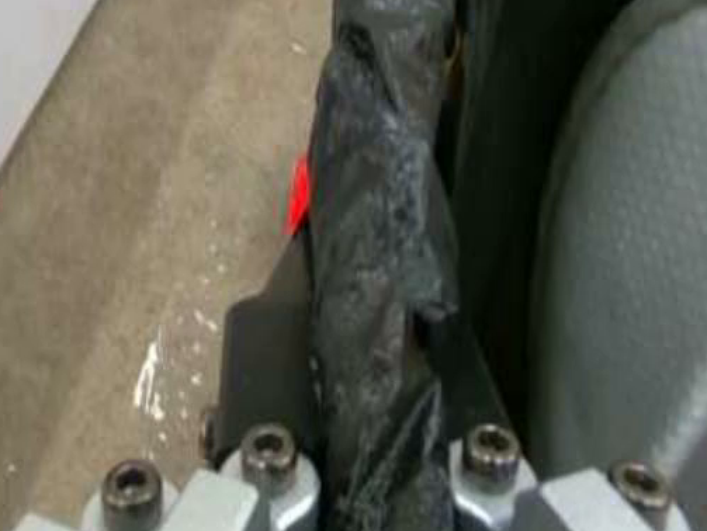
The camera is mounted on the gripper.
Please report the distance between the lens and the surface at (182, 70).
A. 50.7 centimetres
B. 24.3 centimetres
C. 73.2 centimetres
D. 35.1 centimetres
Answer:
C
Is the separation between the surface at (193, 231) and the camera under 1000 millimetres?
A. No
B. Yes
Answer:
B
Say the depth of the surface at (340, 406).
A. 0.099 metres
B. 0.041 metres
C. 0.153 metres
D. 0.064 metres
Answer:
A
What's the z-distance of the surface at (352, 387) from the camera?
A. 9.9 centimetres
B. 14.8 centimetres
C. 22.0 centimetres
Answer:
A
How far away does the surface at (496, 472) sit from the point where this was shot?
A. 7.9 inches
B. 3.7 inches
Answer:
B
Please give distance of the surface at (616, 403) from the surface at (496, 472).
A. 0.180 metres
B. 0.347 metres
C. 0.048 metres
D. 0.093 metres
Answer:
D
